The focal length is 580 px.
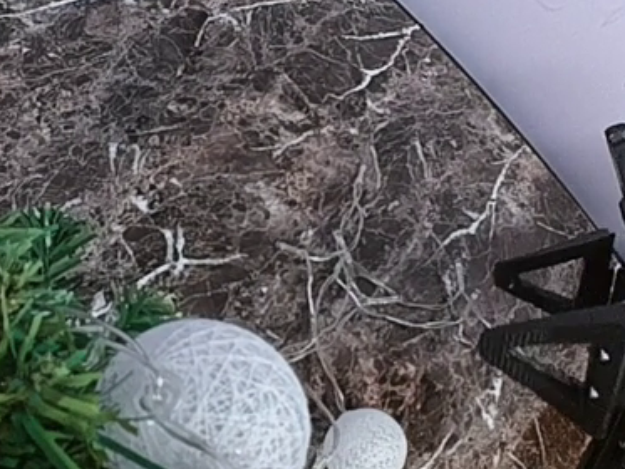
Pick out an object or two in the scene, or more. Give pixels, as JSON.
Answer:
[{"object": "thin clear strand", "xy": [195, 438]}]

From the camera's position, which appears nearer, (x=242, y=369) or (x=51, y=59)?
(x=242, y=369)

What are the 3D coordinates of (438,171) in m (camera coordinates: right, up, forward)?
(0.112, 0.055, 0.504)

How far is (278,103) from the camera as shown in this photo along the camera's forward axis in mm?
460

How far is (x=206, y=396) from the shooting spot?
0.382 ft

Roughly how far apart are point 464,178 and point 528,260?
0.596 feet

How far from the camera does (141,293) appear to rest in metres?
0.34

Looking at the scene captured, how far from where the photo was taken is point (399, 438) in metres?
0.35

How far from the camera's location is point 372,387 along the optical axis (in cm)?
38.2

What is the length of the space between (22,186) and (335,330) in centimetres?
23.0

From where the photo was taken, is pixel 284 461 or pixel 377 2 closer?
pixel 284 461

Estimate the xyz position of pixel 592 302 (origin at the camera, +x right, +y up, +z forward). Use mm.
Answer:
(177, -43, 333)

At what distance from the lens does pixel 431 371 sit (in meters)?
0.41

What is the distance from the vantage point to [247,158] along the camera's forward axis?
16.62 inches

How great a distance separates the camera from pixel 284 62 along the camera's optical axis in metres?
0.48

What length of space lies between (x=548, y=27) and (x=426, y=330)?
38.0cm

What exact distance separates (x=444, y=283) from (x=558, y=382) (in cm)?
19.3

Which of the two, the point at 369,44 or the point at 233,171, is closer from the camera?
the point at 233,171
